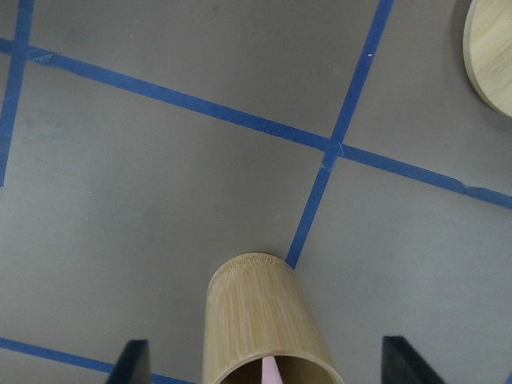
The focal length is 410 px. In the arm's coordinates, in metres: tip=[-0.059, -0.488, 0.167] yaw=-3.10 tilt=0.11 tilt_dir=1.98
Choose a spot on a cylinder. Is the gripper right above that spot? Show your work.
Cylinder: pixel (259, 317)
Spot straight below the gripper: (239, 229)
Offset right in the picture ≈ 0.007 m
Offset up in the picture ≈ -0.028 m
Picture right, in the arm's axes = (cos(yaw), sin(yaw)) = (cos(-3.10), sin(-3.10)) = (-0.999, -0.042)
Picture up, in the arm's axes = (-sin(yaw), cos(yaw)) = (0.042, -0.999)
Move = offset right · picture right + offset up · picture up = 0.007 · (-0.999, -0.042) + (-0.028) · (0.042, -0.999) = (-0.008, 0.028) m
Target = tip + move = (-0.059, -0.488) + (-0.008, 0.028) = (-0.067, -0.460) m
Distance to move = √((-0.008)² + 0.028²) = 0.029 m
Lined up (within 0.02 m)? 0.029 ≥ 0.02, so no
